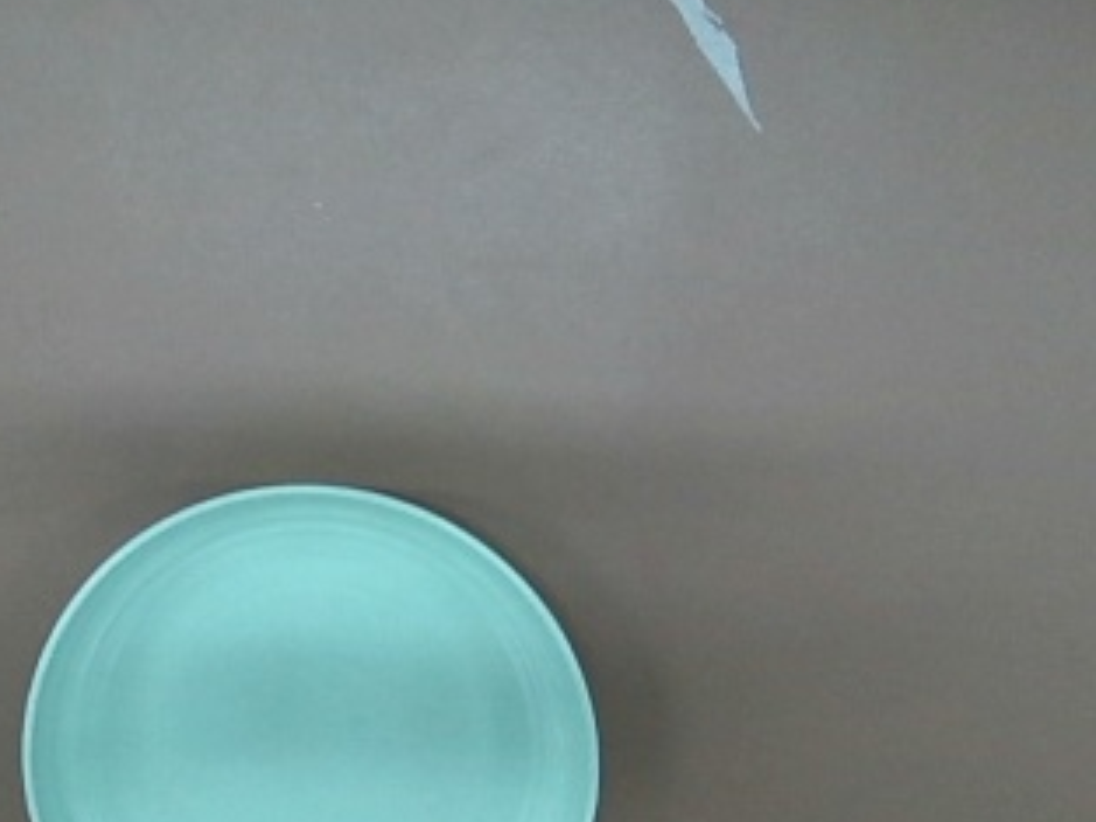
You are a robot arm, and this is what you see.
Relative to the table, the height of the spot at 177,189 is 0.0 cm.
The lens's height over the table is 47.0 cm.
